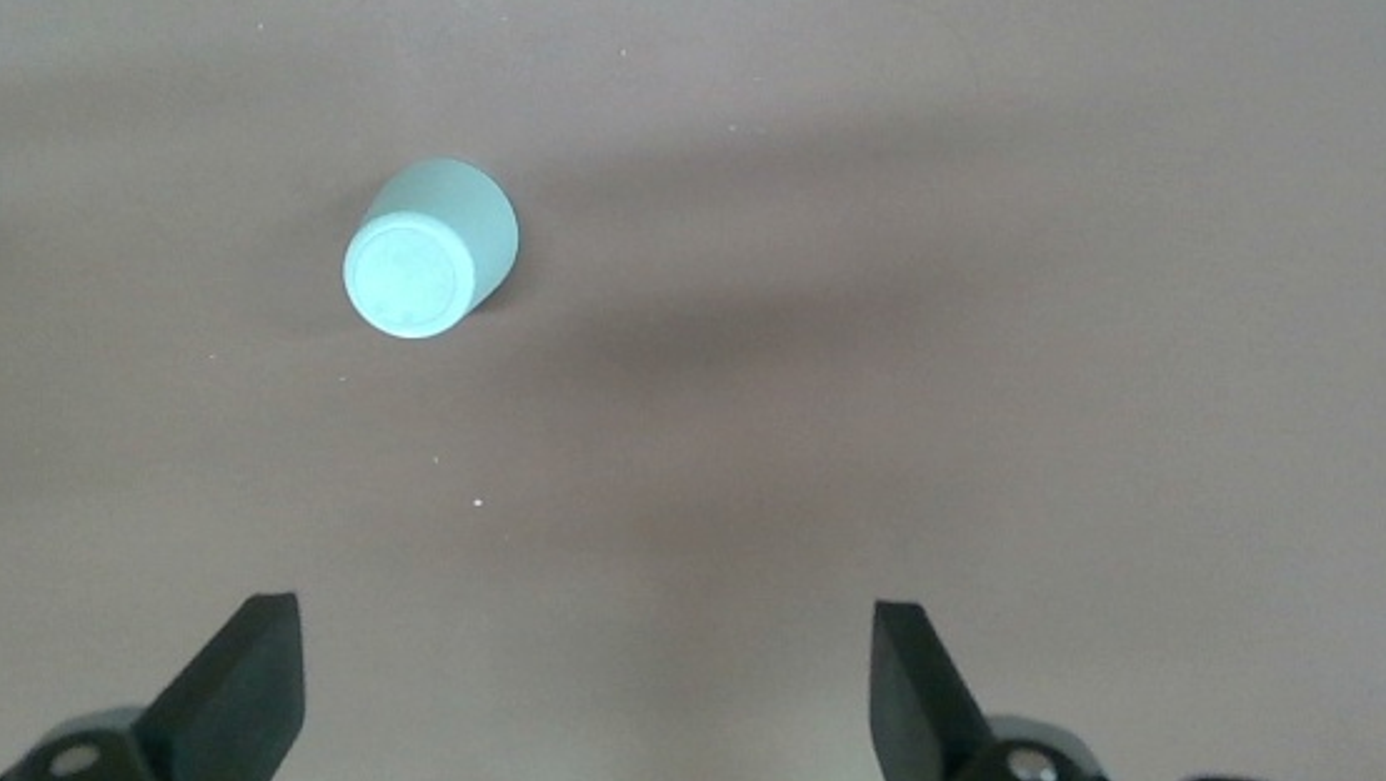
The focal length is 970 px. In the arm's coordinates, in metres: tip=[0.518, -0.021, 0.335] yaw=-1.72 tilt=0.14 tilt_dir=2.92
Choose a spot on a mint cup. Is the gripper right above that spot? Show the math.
Mint cup: at (431, 249)
Spot straight below the gripper: (637, 223)
Gap right in the picture: about -0.085 m
Gap up in the picture: about 0.006 m, after correcting for the viewing angle (in raw pixels, the point is below the landing spot)
Picture right, in the arm's axes = (cos(yaw), sin(yaw)) = (cos(-1.72), sin(-1.72)) = (-0.149, -0.989)
Picture up, in the arm's axes = (-sin(yaw), cos(yaw)) = (0.989, -0.149)
Move = gap right * picture right + gap up * picture up = -0.085 * (-0.149, -0.989) + 0.006 * (0.989, -0.149) = (0.019, 0.083) m
Goal = tip + move = (0.518, -0.021) + (0.019, 0.083) = (0.537, 0.062) m
Distance to move = sqrt(0.019^2 + 0.083^2) = 0.085 m
Lined up (within 0.02 m)? 0.085 >= 0.02, so no
